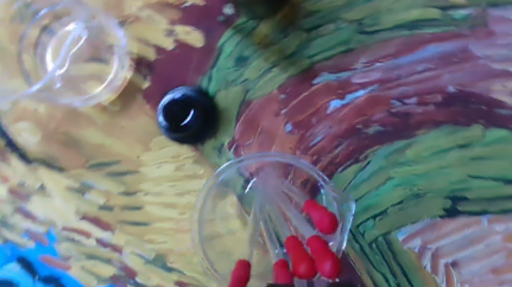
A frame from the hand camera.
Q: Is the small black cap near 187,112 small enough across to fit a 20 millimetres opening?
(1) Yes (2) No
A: (2)
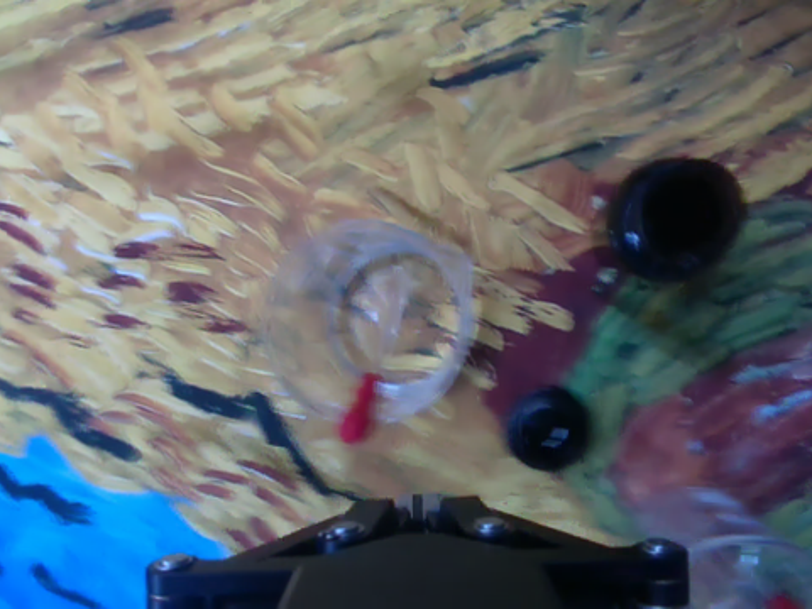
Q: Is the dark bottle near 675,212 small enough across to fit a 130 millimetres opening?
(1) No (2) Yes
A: (2)
